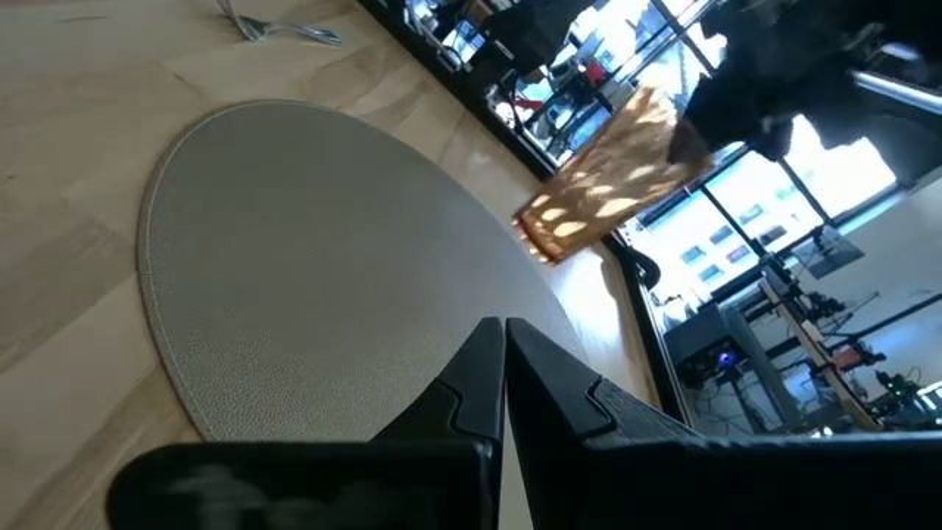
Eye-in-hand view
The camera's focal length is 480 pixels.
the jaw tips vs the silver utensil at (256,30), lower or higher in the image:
lower
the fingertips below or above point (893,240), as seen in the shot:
below
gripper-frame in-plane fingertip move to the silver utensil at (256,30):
19 centimeters to the left; 10 centimeters up
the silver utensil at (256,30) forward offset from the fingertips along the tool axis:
34 centimeters
